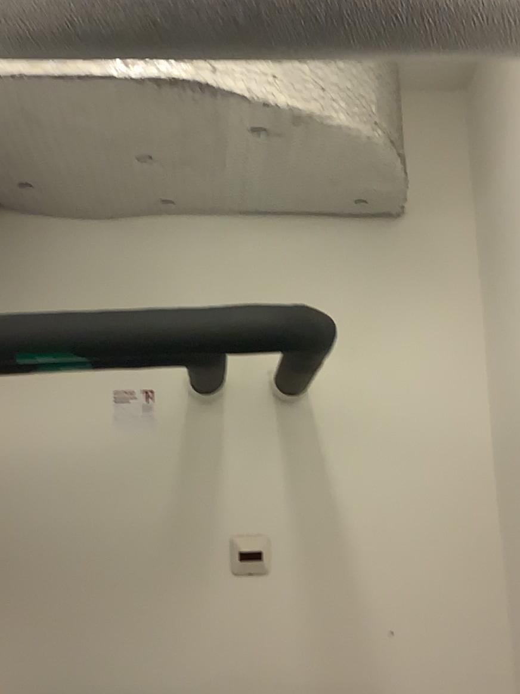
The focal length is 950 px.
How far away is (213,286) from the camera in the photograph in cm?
230

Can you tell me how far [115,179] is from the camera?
2.06 metres

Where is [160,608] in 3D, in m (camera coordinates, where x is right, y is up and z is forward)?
(-0.23, -0.60, 2.20)

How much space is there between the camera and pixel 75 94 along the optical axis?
63.8 inches

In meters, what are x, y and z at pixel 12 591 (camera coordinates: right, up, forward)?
(-0.56, -0.55, 2.18)

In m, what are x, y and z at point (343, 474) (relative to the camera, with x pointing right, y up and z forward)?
(0.20, -0.30, 2.28)

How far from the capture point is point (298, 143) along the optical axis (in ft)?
6.17

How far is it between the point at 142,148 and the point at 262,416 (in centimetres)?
73

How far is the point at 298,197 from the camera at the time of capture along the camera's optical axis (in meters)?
2.21

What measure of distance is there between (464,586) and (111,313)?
118cm

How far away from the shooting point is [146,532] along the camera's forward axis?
222 centimetres

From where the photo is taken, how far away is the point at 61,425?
7.35ft

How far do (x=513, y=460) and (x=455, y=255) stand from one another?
1.80ft

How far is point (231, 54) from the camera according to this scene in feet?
3.13

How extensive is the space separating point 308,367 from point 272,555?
737mm

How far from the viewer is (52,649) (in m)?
2.17

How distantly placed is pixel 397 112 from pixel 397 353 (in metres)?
0.64
